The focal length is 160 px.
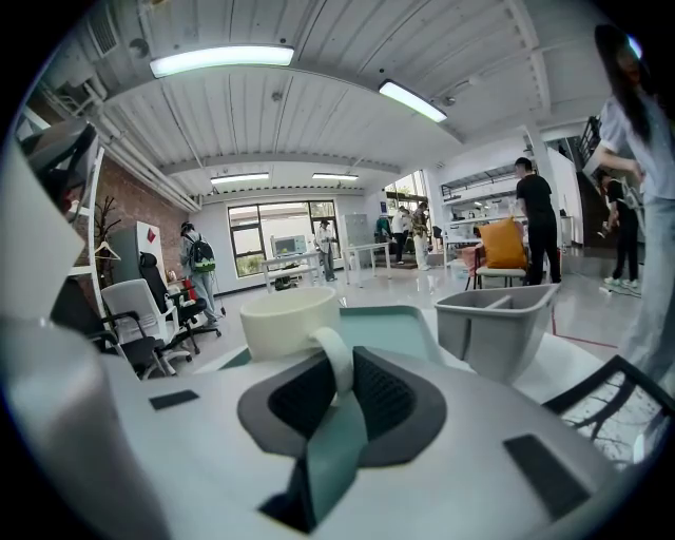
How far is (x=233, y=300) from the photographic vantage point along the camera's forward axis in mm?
3459

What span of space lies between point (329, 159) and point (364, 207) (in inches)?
106.53

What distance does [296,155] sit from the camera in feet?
9.367

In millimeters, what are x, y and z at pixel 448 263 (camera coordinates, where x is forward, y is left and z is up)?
(2859, -2159, 109)

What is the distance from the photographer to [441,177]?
5485mm

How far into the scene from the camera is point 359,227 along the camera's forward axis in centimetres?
528.8

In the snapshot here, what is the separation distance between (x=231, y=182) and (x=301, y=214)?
7.752 feet

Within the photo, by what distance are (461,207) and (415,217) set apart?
1088 mm

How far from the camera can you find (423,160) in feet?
11.258

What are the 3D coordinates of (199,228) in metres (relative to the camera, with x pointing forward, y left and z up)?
(3.667, 4.175, 1.182)

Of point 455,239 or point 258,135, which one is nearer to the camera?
point 258,135

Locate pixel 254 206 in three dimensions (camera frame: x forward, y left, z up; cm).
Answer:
(446.9, 276.6, 197.8)

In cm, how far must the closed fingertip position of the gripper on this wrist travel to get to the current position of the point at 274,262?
199.3

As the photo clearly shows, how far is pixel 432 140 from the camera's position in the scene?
262.0 cm

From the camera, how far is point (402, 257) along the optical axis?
14.510ft

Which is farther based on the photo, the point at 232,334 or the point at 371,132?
the point at 371,132

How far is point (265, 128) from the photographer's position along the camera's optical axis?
1913 mm

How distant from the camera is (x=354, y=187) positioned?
518.9 cm

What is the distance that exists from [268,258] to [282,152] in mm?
3174

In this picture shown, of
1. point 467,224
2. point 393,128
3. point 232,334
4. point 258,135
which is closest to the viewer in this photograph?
point 232,334

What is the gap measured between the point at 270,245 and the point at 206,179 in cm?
260.5

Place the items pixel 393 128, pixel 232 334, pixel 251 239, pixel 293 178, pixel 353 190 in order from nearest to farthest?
pixel 232 334
pixel 393 128
pixel 293 178
pixel 251 239
pixel 353 190

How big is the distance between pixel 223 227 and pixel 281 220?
181.6 centimetres

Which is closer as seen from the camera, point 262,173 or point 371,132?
point 371,132

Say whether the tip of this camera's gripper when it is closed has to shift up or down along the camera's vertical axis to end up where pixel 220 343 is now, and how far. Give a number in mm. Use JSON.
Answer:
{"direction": "down", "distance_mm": 825}

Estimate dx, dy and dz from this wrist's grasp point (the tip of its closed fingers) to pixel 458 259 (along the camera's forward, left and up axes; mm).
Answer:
(2663, -2339, 225)

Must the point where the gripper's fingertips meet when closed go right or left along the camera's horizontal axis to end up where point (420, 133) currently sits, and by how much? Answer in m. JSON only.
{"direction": "right", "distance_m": 1.574}
